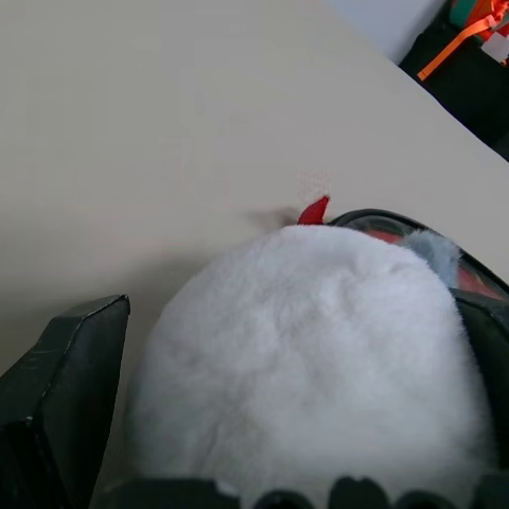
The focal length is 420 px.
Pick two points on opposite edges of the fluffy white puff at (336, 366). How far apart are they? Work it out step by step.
Physical size ≈ 6.3 cm
Endpoints: (138, 366), (476, 366)
Apparent size = 476 - 138 = 338 px
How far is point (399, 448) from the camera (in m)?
0.065
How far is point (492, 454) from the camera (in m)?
0.070
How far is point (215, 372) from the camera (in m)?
0.070
